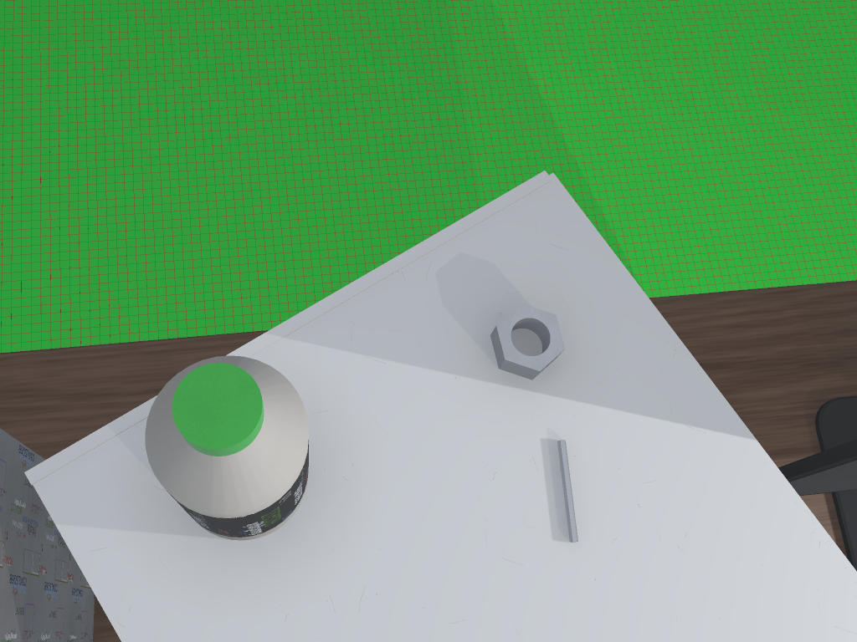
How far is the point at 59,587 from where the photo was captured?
596mm

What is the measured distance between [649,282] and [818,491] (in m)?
1.16

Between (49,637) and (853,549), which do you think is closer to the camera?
(49,637)

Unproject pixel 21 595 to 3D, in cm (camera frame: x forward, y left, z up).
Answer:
(51.4, 22.4, -15.2)

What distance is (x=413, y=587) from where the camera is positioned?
0.44m

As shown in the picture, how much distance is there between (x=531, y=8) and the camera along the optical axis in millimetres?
1950

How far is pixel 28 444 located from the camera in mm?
724

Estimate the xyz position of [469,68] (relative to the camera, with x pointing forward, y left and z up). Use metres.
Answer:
(1.884, -0.084, 0.511)

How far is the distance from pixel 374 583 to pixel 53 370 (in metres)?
0.42

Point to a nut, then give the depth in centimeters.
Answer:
(539, 327), 48.3 centimeters

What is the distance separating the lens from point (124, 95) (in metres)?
1.77

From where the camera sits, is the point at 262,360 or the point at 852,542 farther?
the point at 852,542

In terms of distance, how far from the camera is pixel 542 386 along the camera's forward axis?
484mm

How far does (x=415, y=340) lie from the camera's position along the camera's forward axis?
19.02 inches

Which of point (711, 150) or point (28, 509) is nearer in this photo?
point (28, 509)

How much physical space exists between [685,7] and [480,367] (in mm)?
1751

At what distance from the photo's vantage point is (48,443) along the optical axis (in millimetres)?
726

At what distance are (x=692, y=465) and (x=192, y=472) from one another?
265 millimetres
